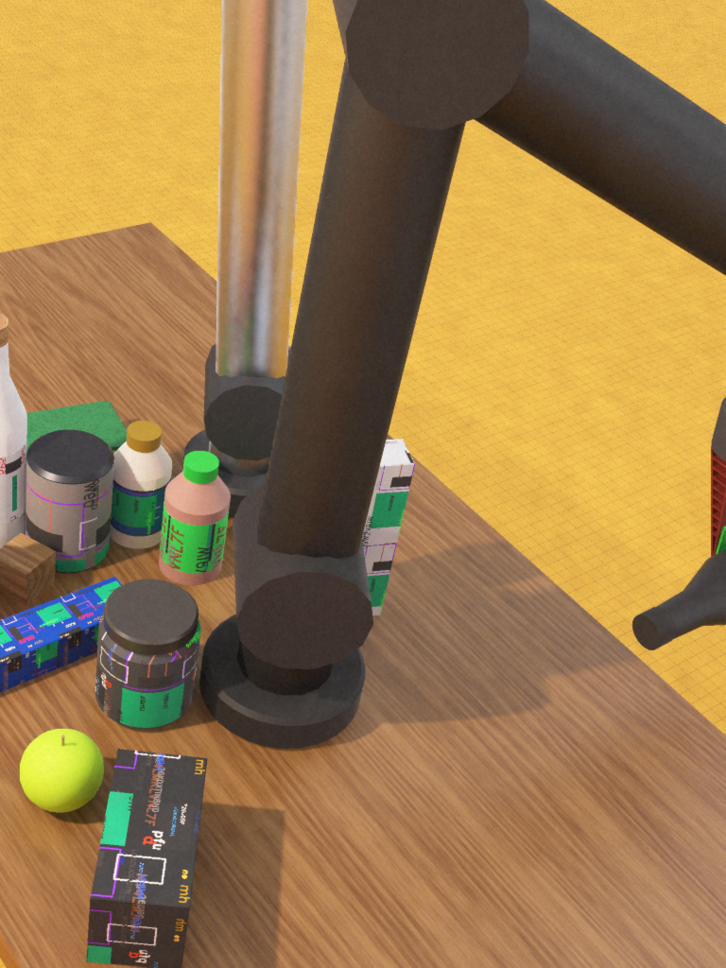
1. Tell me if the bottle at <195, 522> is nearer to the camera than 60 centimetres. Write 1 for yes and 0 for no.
0
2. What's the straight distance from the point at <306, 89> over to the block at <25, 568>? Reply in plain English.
The Euclidean distance from the point at <306, 89> to the block at <25, 568> measures 309.5 centimetres.
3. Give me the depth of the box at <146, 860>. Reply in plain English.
The depth at the box at <146, 860> is 91.7 centimetres.
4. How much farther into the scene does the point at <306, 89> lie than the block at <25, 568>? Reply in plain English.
Along the optical axis, the point at <306, 89> is offset behind the block at <25, 568> by 284.3 centimetres.
